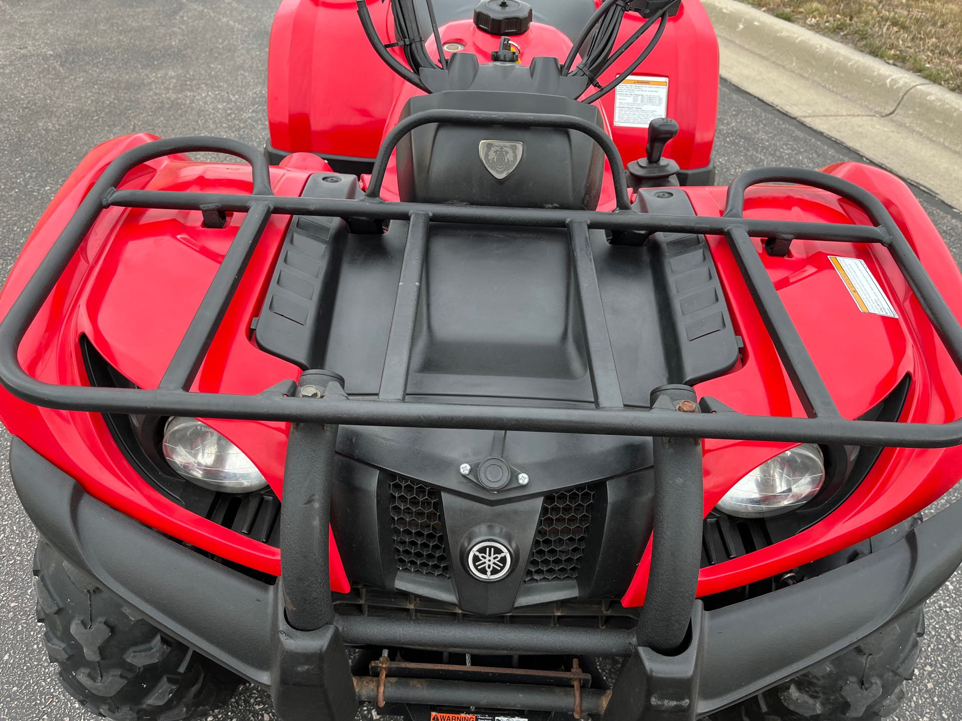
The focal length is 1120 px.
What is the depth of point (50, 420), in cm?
118.9
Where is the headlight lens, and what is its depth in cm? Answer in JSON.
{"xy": [777, 483], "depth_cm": 120.5}
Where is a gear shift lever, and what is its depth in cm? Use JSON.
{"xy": [654, 158], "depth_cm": 160.3}
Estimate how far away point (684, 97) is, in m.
2.01
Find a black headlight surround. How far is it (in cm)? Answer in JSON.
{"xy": [165, 478], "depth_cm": 122.6}
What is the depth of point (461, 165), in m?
1.35
